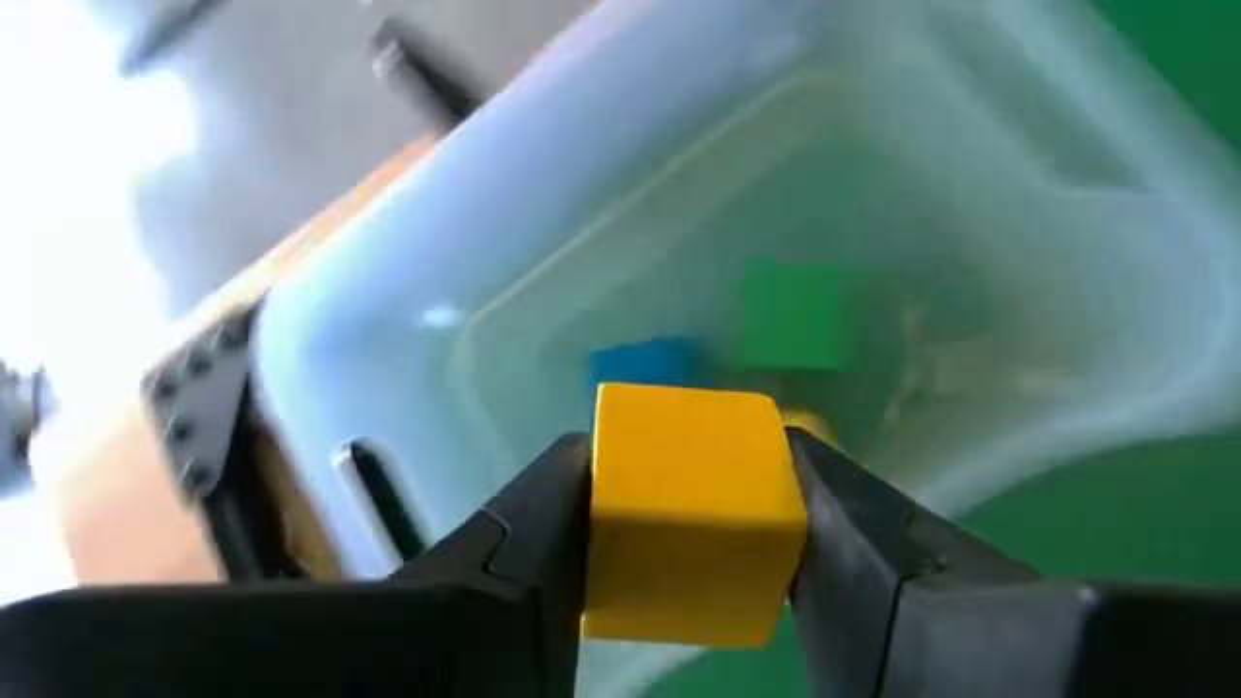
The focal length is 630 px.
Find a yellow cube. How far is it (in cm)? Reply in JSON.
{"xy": [693, 508], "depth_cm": 8.4}
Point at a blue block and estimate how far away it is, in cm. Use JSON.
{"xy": [650, 363], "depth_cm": 20.4}
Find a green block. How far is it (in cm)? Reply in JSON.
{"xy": [794, 317], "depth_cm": 19.5}
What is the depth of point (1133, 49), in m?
0.177
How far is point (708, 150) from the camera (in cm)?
21.4
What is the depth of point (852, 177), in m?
0.199
